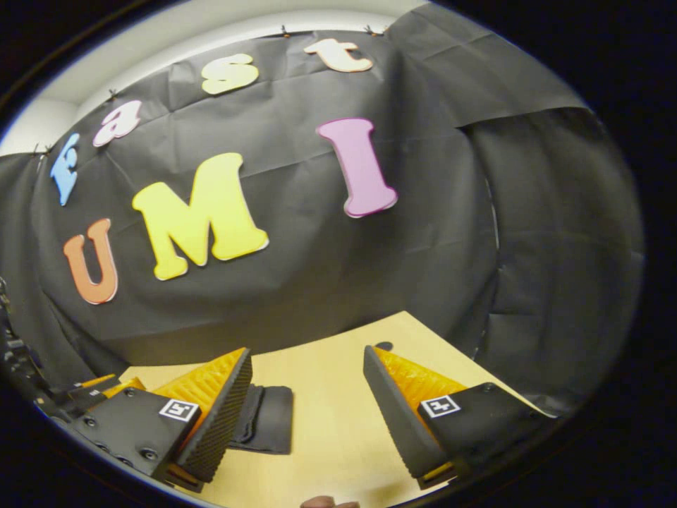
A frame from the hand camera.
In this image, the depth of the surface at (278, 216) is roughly 22.3 inches.
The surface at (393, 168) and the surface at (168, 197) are 25.9 inches apart.
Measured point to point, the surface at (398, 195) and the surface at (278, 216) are 14.1 inches apart.
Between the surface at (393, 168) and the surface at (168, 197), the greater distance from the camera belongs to the surface at (393, 168).
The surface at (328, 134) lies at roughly 22.2 inches from the camera.
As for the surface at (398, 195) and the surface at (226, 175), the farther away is the surface at (398, 195).
